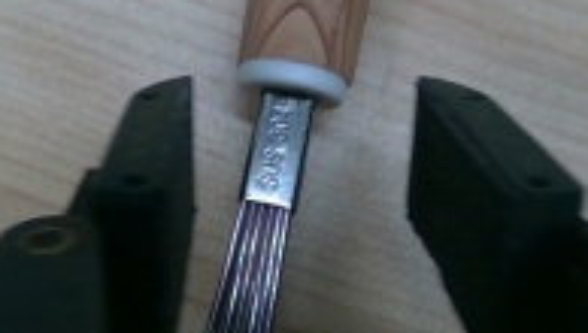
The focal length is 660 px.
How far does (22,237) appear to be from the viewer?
0.07 meters

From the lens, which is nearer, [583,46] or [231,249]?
[231,249]

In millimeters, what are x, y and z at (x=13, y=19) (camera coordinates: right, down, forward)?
(-58, -30, 129)

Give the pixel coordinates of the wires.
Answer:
[240, 328]

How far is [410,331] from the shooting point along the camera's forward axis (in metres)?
0.13

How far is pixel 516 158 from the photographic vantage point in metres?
0.08

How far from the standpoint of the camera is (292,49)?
0.12 meters

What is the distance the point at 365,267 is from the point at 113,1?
0.07 metres

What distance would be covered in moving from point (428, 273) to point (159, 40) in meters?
0.07

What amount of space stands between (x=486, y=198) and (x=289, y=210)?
0.04 meters

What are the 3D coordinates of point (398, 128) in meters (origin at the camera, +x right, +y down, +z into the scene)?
(0.021, -0.008, 0.134)

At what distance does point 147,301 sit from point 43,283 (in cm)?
1.7

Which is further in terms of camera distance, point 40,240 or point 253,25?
point 253,25

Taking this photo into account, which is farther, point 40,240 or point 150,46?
point 150,46

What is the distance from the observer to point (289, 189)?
0.350 ft

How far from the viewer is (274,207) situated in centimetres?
10.9

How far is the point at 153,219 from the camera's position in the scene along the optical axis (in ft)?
0.23

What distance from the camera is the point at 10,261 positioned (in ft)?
0.21
